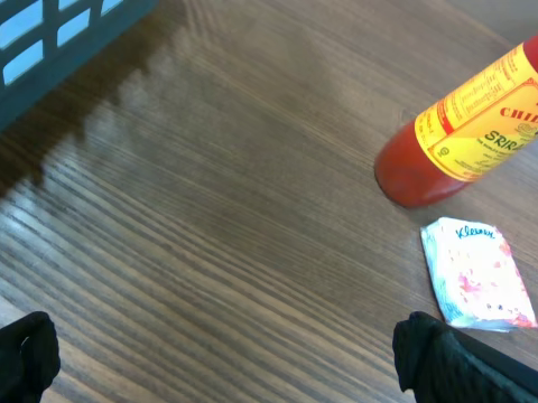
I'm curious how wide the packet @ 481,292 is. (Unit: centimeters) 5.8 centimeters
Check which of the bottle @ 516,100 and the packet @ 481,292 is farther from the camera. the packet
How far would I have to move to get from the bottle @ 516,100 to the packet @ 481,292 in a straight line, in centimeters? 12.1 centimeters
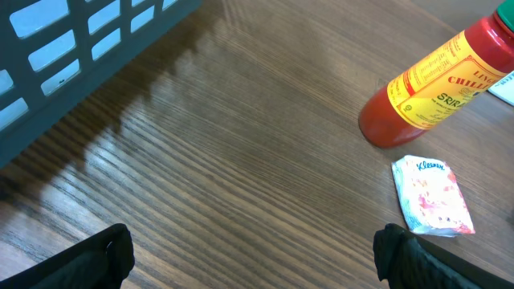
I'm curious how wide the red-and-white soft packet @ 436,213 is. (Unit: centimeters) 5.8 centimeters
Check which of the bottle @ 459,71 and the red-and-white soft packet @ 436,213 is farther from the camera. the red-and-white soft packet
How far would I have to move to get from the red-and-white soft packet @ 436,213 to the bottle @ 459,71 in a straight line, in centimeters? 12.4 centimeters
